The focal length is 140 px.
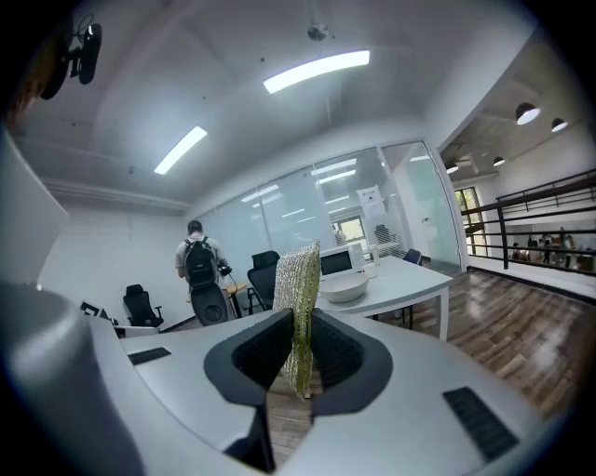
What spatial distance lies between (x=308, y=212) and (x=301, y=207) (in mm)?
156

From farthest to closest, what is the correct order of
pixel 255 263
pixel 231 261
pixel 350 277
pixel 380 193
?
pixel 231 261 → pixel 380 193 → pixel 255 263 → pixel 350 277

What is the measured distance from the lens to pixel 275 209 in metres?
2.49

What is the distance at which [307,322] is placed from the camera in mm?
101

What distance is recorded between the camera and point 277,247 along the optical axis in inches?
97.00

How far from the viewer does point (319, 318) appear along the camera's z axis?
0.292 ft

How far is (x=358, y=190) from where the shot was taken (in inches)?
82.38

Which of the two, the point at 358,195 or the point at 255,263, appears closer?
the point at 255,263

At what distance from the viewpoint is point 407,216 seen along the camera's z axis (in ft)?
6.47

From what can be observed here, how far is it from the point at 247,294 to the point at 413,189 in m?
3.38

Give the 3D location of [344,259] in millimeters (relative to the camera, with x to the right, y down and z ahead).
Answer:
(376, 190, 1211)

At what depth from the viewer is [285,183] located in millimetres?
2435

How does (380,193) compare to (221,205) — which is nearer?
(380,193)

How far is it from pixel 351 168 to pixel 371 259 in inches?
64.54

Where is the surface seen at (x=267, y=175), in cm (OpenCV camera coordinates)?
(-64.9, -121.2, 251.3)

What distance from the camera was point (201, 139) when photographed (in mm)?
1832

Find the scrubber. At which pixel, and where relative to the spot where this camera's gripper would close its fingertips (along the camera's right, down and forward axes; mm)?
(298, 307), offset (4, 1, -2)

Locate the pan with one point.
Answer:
(343, 288)

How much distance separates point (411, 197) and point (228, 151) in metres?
3.43
